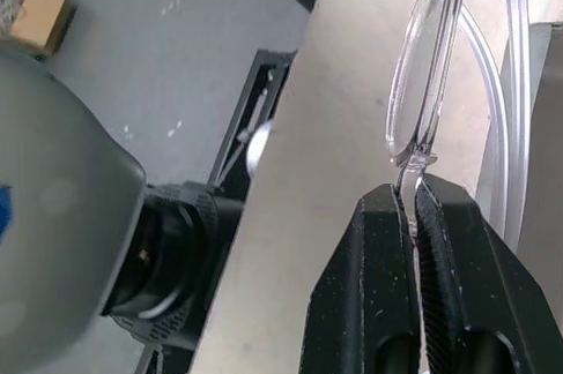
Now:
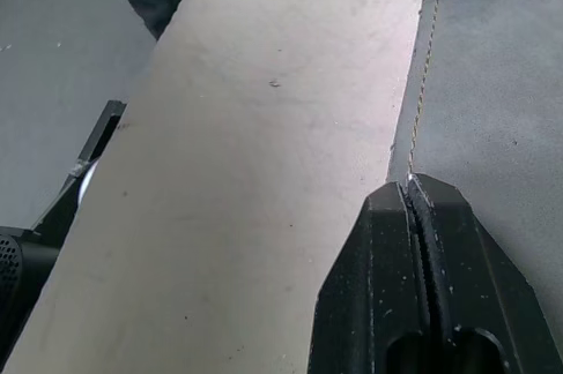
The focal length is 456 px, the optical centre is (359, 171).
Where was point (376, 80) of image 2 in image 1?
[458, 99]
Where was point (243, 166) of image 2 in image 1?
[357, 168]
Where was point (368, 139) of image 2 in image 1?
[448, 151]
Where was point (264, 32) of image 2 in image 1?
[372, 53]
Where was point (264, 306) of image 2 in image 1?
hidden
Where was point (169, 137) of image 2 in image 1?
[306, 143]
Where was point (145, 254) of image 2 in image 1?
[294, 229]
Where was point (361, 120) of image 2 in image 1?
[444, 134]
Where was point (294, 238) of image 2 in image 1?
hidden
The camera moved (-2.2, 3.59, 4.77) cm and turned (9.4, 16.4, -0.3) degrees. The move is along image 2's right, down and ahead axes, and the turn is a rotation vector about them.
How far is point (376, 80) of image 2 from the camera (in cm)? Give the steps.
In image 1: (458, 99)
Lens distortion: small
Without the rotation = (458, 99) rotated by (-9.4, -16.4, 0.3) degrees = (325, 176)
Disparity in y = 176 - 80 = 96 px
Pixels from centre = 176 - 171 = 5 px
Depth = (focal length * move down - pixels from centre * move ahead) / disparity = (456 * 3.59 - 5 * 4.77) / 96 = (1637.04 - 23.85) / 96 = 1613.19 / 96 = 16.8 cm
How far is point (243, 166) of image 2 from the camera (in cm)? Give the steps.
In image 1: (357, 168)
Lens distortion: small
Without the rotation = (357, 168) rotated by (-9.4, -16.4, 0.3) degrees = (221, 245)
Disparity in y = 245 - 166 = 79 px
Pixels from centre = 245 - 171 = 74 px
Depth = (focal length * move down - pixels from centre * move ahead) / disparity = (456 * 3.59 - 74 * 4.77) / 79 = (1637.04 - 352.98) / 79 = 1284.06 / 79 = 16.3 cm
